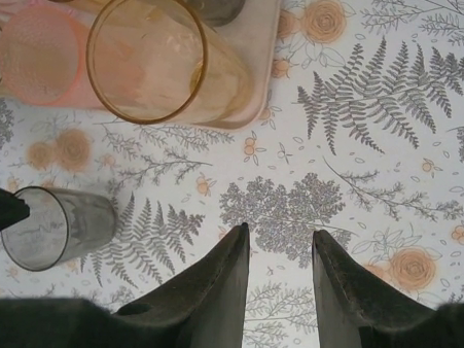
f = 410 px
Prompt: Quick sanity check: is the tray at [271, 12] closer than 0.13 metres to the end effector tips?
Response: no

